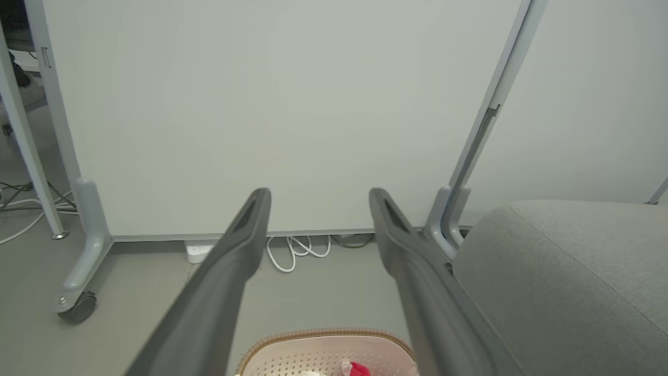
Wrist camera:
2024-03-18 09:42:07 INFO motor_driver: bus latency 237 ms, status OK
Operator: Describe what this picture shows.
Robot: Two grey gripper fingers reach over a pale pink basket with something red in it, with white boards on wheeled frames behind and a grey upholstered piece of furniture on the right.
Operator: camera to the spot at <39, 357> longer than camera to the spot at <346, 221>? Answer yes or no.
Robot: No
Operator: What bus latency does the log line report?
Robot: The log line reports a bus latency of 237 ms.
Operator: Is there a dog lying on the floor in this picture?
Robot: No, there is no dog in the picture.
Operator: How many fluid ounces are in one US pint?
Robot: 16 fluid ounces
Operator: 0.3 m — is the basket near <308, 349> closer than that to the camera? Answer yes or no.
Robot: No
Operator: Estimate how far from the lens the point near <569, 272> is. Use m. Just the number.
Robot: 0.443
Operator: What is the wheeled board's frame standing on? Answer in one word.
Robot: Floor
